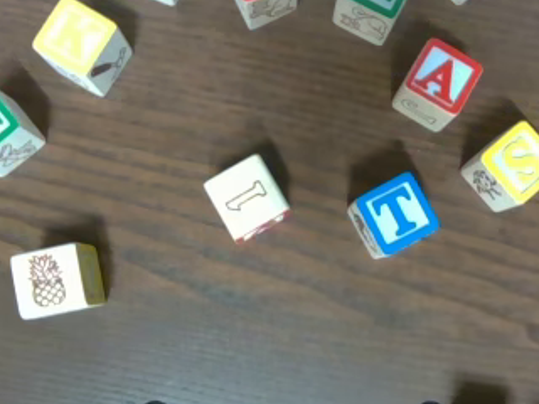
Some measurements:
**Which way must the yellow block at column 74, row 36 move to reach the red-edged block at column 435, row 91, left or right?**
right

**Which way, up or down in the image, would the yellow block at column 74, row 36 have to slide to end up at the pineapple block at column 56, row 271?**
down

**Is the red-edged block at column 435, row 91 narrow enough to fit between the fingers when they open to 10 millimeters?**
no

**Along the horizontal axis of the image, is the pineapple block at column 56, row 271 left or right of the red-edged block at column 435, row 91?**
left

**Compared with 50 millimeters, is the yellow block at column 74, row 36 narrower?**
yes

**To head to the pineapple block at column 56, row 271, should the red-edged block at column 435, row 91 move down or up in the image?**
down

